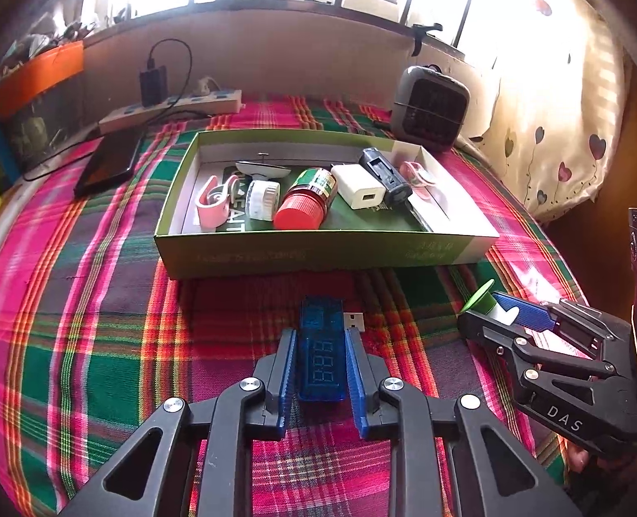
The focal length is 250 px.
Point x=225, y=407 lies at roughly 2.5 inches from the camera.
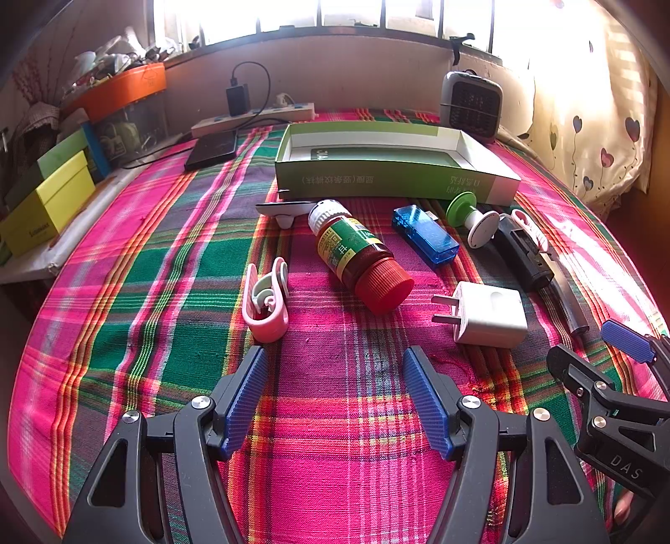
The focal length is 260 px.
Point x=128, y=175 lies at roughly 13.1 inches from the camera.
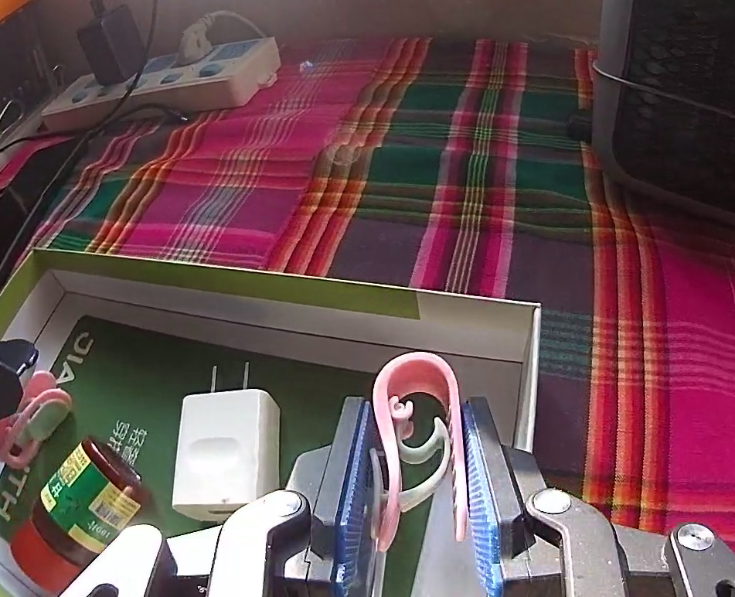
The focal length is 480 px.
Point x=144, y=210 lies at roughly 10.3 inches from the camera.
